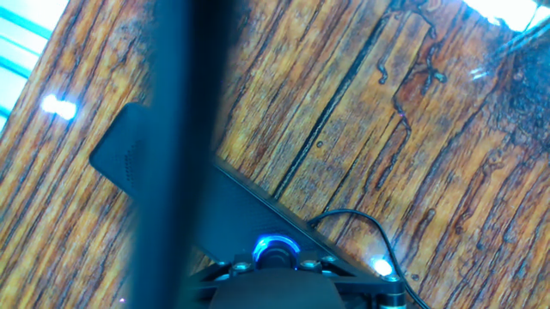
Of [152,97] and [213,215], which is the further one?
[152,97]

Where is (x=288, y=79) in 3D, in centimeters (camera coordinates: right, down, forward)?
(0.9, -7.2, 34.8)

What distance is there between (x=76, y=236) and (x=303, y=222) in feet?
0.677

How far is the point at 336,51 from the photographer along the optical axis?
1.137ft

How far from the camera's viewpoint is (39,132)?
0.353 metres

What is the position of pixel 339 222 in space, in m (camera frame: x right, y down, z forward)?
(0.054, 0.056, 0.343)

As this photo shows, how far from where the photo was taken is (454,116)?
0.343 meters

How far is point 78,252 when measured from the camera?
35.0 cm

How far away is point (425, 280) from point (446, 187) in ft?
0.271

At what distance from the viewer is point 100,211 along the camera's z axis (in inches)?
13.79

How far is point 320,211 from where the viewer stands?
1.130ft

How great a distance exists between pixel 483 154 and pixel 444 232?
0.076 m

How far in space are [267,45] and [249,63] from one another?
2.2 centimetres

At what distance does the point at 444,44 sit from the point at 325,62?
0.106 meters

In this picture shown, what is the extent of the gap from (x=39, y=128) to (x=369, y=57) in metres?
0.304

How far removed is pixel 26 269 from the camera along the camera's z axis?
0.351 m

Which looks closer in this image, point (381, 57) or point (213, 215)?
point (213, 215)

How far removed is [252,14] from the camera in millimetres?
350

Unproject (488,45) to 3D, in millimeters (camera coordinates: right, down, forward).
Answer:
(185, -101, 342)

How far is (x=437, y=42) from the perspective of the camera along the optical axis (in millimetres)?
344
